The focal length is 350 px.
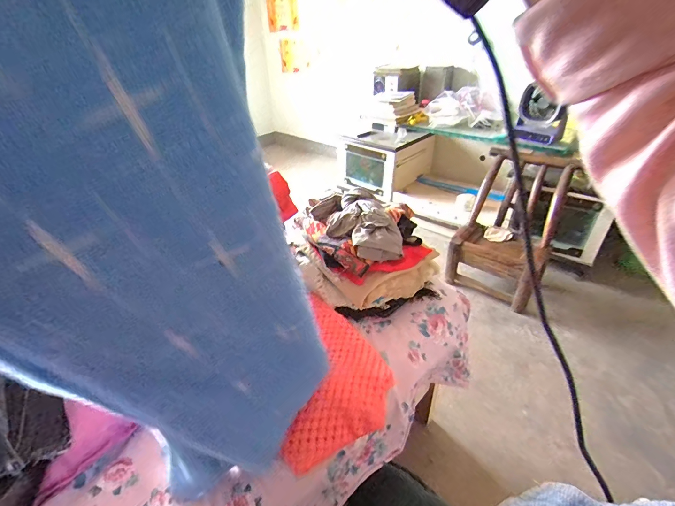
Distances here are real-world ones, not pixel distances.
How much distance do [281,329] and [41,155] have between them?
0.602ft

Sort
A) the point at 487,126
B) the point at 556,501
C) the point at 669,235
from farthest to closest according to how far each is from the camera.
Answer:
the point at 487,126 > the point at 556,501 > the point at 669,235

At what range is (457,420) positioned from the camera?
3.345 feet

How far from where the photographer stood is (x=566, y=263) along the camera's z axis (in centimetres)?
161.2

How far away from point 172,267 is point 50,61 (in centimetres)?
10.9

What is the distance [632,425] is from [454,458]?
0.56 m

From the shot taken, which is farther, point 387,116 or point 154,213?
point 387,116

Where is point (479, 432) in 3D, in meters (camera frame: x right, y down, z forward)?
(0.408, 0.514, 1.002)

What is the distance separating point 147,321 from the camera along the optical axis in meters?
0.22

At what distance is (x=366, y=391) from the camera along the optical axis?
485mm

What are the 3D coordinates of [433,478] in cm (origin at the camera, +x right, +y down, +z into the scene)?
(25.2, 59.4, 92.2)

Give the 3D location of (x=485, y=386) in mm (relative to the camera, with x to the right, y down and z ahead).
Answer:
(491, 441, 1161)

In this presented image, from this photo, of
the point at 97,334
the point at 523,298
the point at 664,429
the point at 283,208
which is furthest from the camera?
the point at 523,298

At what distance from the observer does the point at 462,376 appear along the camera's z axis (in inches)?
28.43

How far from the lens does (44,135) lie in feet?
0.48

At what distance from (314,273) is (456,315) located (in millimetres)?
299

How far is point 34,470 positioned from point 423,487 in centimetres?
57.7

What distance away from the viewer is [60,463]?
43.5 cm

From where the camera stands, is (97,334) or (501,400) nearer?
(97,334)

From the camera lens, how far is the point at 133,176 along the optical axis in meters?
0.17

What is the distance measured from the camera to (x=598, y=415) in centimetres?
104.9

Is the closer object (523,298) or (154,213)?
(154,213)

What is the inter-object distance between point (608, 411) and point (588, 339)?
296 mm
